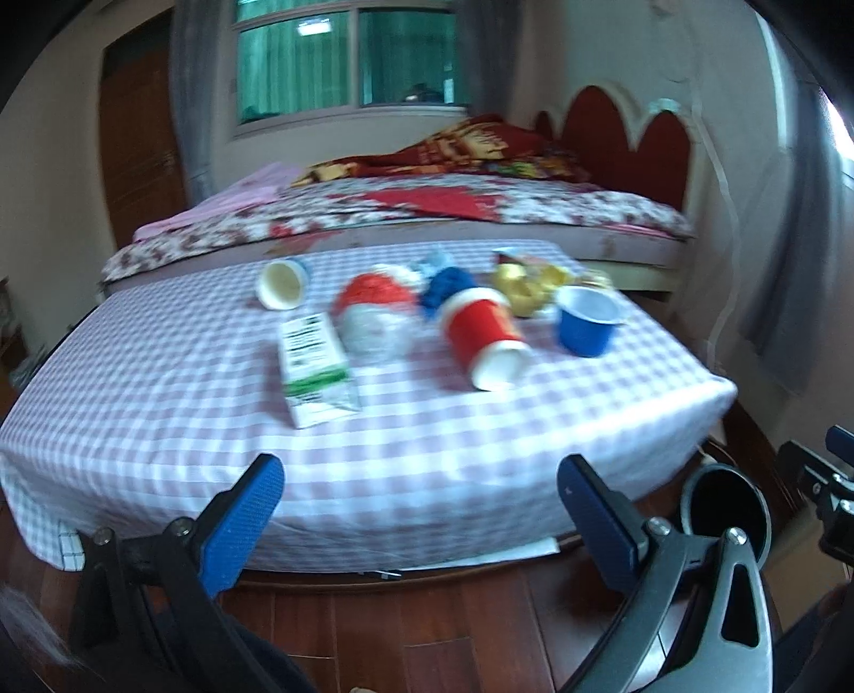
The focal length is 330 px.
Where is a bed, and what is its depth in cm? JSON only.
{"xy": [481, 213], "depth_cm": 69.7}
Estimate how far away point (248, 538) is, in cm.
8.6
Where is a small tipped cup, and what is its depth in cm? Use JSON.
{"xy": [283, 282], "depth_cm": 42.5}
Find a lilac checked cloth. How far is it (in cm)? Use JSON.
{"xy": [160, 383], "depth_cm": 30.0}
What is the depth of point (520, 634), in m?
0.405
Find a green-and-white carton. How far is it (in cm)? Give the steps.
Location: (314, 368)
Edge pixels: (281, 378), (348, 359)
Size in pixels = √((348 − 281)² + (378 − 359)²) = 70 px
Actual size ≈ 5.8 cm
Depth = focal length × actual size / size in pixels = 330 × 5.8 / 70 = 27.3 cm
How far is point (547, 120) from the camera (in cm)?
147.9
